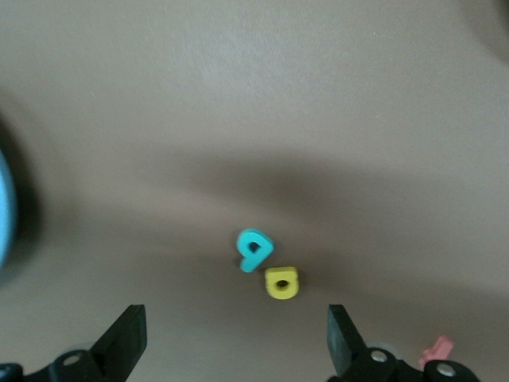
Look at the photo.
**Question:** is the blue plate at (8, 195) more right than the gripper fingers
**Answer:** no

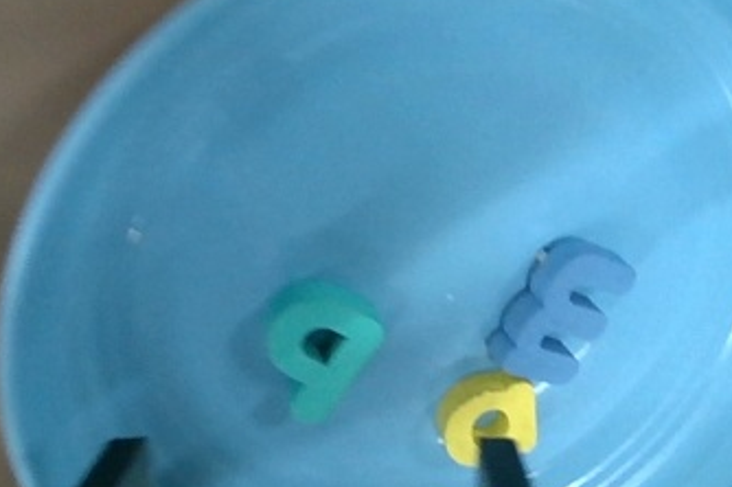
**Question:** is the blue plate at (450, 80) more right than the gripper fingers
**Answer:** yes

